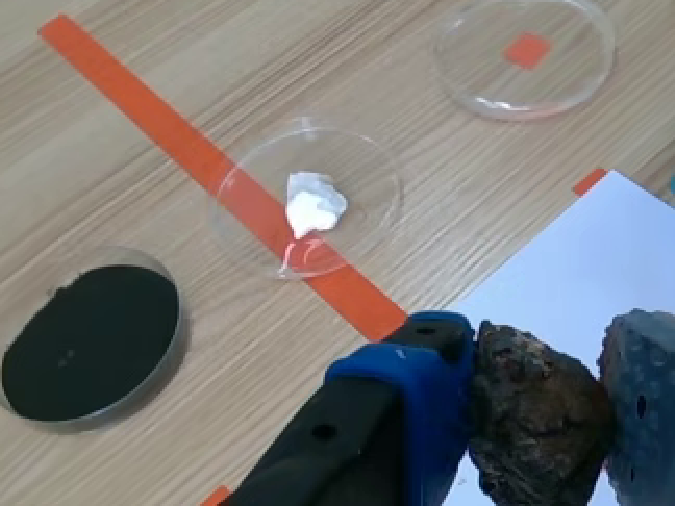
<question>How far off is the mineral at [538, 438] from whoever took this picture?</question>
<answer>~5.3 inches.</answer>
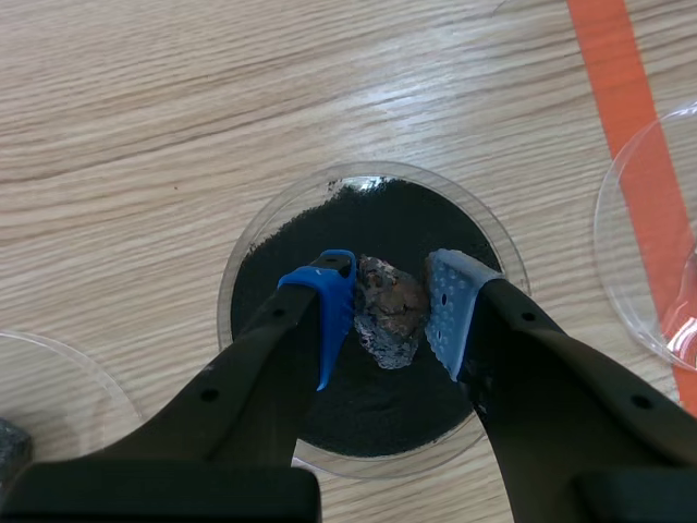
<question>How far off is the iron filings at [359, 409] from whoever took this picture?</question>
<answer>~5.1 inches.</answer>
